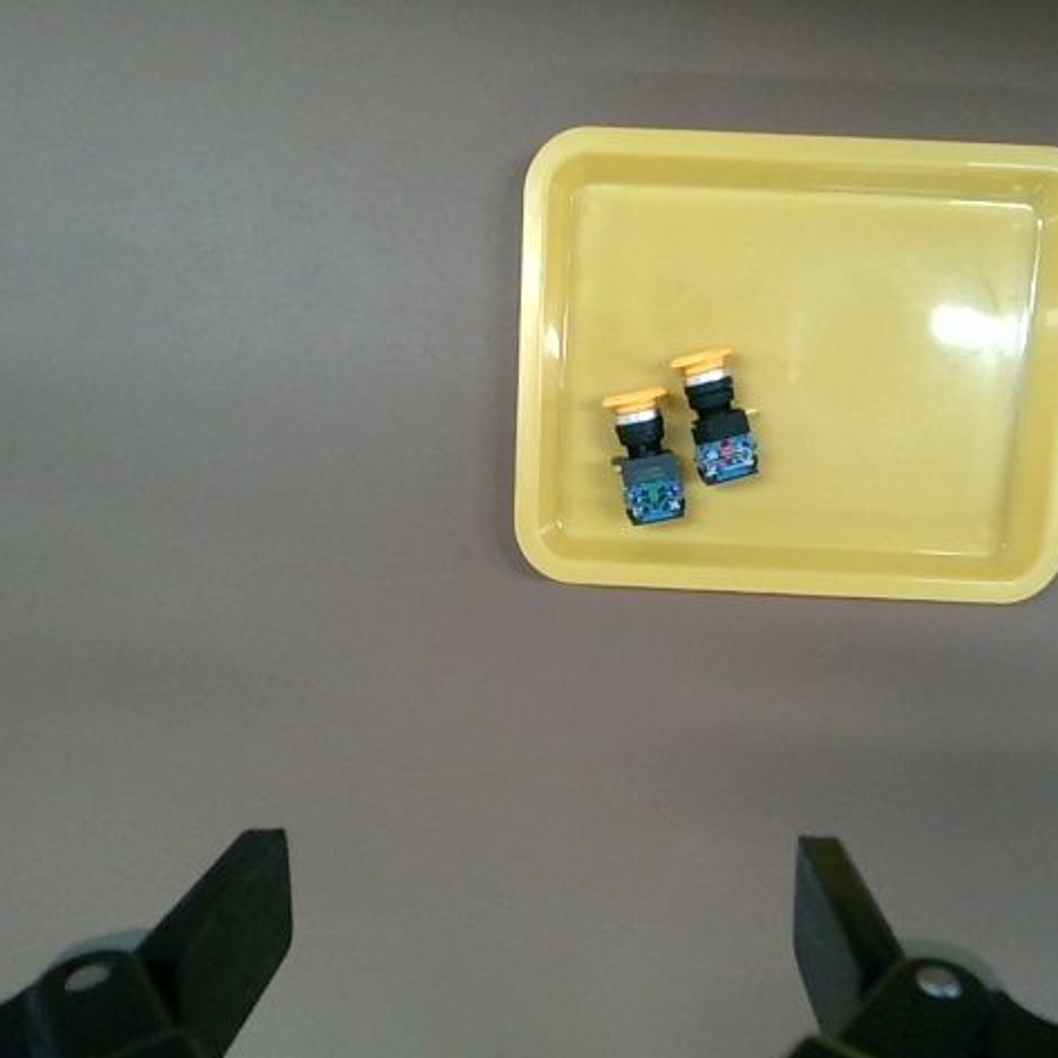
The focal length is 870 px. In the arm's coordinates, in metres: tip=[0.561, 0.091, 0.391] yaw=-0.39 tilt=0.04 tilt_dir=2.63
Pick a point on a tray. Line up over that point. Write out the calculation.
Tray: pixel (915, 448)
Going straight down, the gripper lands at: (607, 570)
Gap right in the image ≈ 0.192 m
Gap up in the image ≈ 0.071 m
Image right, in the arm's axes = (cos(yaw), sin(yaw)) = (cos(-0.39), sin(-0.39)) = (0.925, -0.380)
Image up, in the arm's axes = (-sin(yaw), cos(yaw)) = (0.380, 0.925)
Move = gap right × image right + gap up × image up = 0.192 × (0.925, -0.380) + 0.071 × (0.380, 0.925) = (0.205, -0.007) m
Goal = tip + move = (0.561, 0.091) + (0.205, -0.007) = (0.766, 0.084) m
Length of the move = √(0.205² + (-0.007)²) = 0.205 m
Lined up to begin with (within 0.02 m)? 0.205 ≥ 0.02, so no
